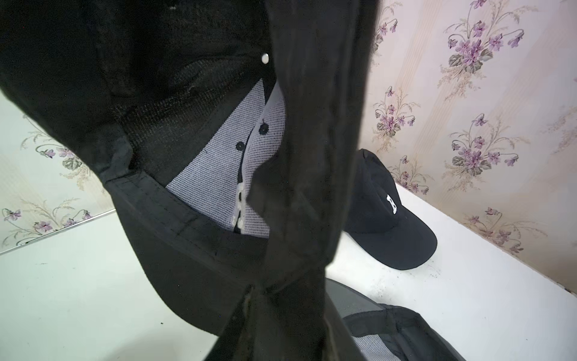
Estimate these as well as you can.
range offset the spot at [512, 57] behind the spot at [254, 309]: 300 millimetres
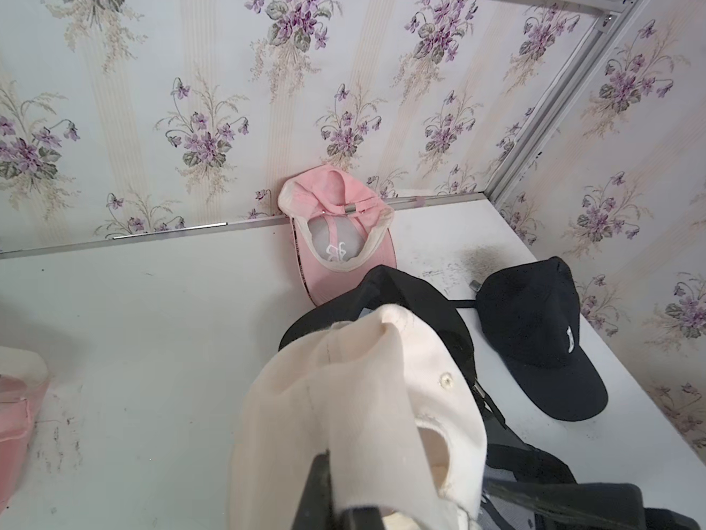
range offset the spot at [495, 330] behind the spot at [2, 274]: 141 millimetres
